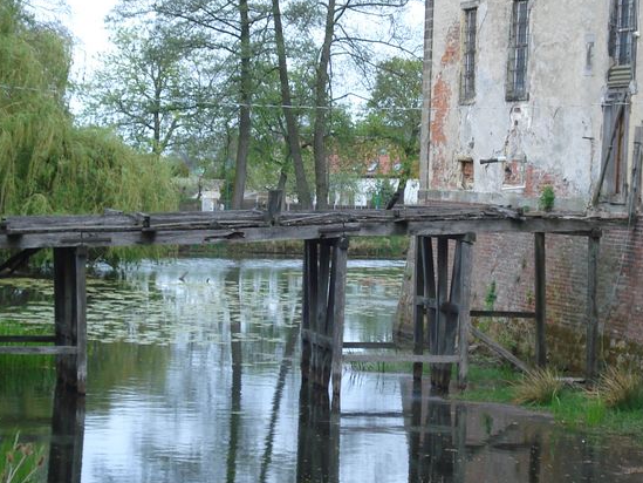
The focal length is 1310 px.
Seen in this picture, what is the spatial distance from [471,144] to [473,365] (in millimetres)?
3749

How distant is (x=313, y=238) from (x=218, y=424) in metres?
3.24

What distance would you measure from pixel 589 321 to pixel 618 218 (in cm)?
149

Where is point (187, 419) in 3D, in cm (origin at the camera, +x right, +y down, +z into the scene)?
(-163, 216, 1598)

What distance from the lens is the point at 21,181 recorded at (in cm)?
2611

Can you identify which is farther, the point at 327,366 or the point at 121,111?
the point at 121,111

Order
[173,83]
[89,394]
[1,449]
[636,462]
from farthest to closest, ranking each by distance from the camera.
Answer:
[173,83] → [89,394] → [636,462] → [1,449]

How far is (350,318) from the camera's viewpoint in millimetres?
27412

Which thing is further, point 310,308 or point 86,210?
point 86,210

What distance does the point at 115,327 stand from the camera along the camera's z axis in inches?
955

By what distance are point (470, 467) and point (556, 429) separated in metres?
2.31

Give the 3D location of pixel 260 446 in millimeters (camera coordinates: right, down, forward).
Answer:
(-677, 2272, 14578)

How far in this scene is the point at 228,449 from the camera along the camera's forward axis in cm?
1431

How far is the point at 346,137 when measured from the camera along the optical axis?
4469 centimetres

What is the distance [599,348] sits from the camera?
59.7 feet

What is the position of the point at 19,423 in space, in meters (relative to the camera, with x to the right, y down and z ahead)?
(-3.45, 2.08, 15.00)

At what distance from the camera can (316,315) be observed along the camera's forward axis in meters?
19.1

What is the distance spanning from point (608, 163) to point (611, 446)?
485 centimetres

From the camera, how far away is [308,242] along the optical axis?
19.0m

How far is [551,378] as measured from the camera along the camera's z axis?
17.3m

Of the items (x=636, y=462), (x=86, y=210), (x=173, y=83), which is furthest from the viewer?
(x=173, y=83)

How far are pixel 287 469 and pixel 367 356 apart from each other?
4087 millimetres

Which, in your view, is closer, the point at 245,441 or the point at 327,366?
the point at 245,441
